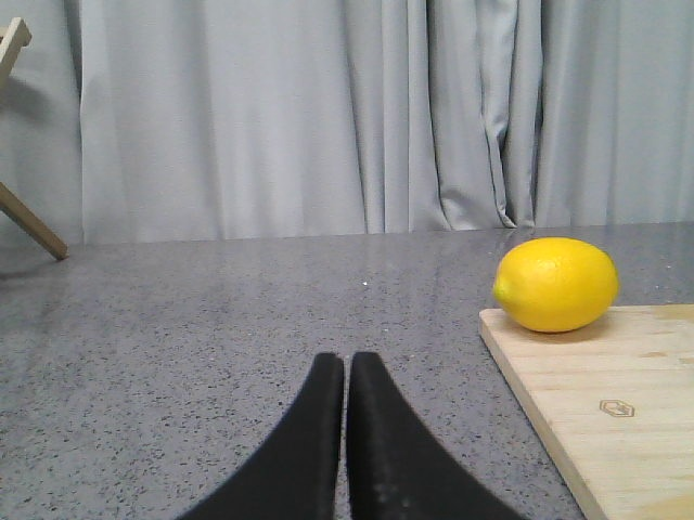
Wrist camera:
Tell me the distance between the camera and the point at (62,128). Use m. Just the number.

0.676

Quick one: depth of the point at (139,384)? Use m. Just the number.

0.363

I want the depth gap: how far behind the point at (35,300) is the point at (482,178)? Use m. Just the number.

0.188

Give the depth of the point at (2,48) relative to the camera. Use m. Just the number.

0.569

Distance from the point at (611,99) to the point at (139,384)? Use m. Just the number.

0.682

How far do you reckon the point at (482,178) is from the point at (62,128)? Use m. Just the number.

0.540

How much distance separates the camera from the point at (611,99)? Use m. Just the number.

0.731

